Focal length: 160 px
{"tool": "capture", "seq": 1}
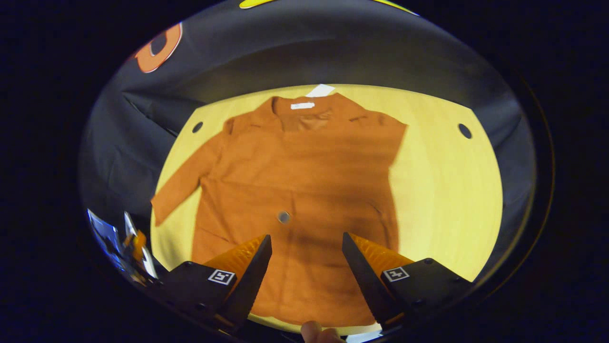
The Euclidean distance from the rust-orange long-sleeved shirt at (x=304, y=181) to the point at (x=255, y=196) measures ten centimetres.
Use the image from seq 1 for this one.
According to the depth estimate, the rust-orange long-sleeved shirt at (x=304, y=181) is twenty-six centimetres from the camera.
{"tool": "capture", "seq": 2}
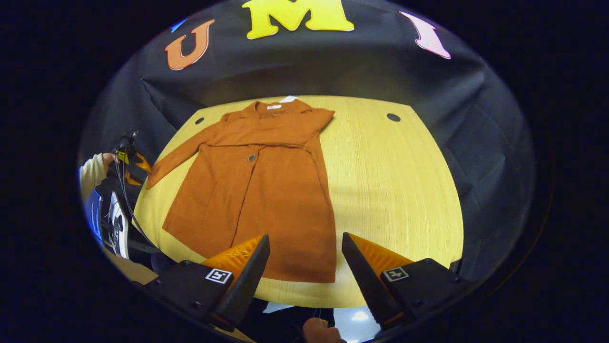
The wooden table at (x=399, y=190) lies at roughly thirty centimetres from the camera.
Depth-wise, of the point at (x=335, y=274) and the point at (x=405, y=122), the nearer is the point at (x=335, y=274).
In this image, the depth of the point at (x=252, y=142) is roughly forty-one centimetres.
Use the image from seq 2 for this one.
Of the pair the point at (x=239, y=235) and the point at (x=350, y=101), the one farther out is the point at (x=350, y=101).
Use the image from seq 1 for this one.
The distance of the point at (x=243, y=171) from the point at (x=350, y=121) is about twenty-five centimetres.
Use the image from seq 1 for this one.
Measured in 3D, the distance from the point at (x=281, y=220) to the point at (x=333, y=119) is twenty-five centimetres.
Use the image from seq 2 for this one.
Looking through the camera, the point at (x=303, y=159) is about thirty-seven centimetres away.
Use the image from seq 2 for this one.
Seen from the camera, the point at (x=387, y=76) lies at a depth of forty centimetres.
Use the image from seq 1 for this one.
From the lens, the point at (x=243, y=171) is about twenty-nine centimetres away.
